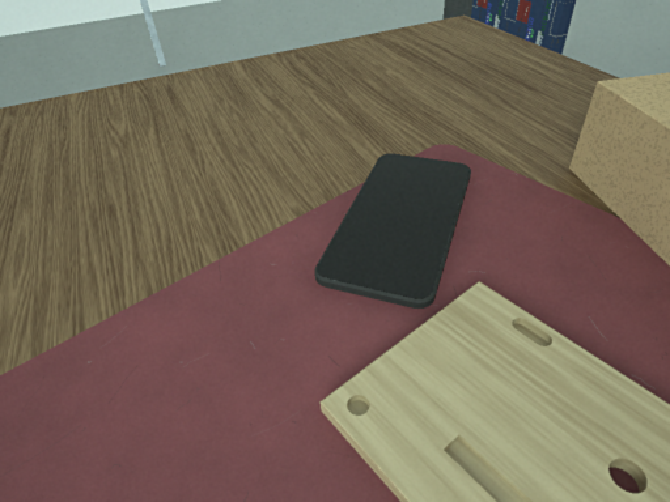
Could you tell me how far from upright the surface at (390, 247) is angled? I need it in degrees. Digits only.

90

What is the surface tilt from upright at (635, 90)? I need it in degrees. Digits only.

90

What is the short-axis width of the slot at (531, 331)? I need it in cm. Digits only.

1

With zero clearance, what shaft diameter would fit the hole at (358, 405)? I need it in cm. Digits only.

1

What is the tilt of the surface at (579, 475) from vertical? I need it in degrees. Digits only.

90

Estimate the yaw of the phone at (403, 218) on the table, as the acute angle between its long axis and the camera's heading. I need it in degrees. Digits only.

24

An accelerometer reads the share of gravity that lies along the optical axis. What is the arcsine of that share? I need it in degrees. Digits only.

42

